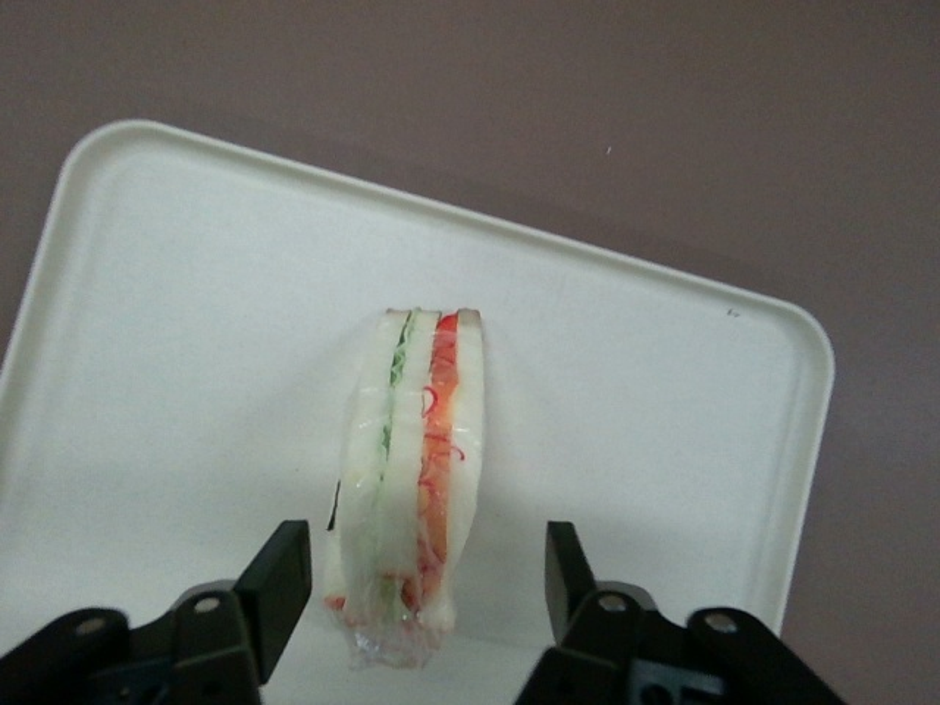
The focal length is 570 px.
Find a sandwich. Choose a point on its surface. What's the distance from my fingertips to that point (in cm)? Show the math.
Where the fingertips would meet: pixel (431, 542), depth ≈ 16.3 cm
Sandwich: pixel (413, 470), depth ≈ 19.2 cm
Ahead = object depth - fingertip depth = 19.2 - 16.3 = 2.9 cm
Right of the fingertips ≈ -0.8 cm
Down from the fingertips ≈ -1.5 cm
Total distance = √(ahead² + right² + down²) = √(2.9² + (-0.8)² + (-1.5)²) = 3.4 cm
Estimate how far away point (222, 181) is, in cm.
26.3
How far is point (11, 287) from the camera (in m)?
0.254
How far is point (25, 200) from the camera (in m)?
0.256
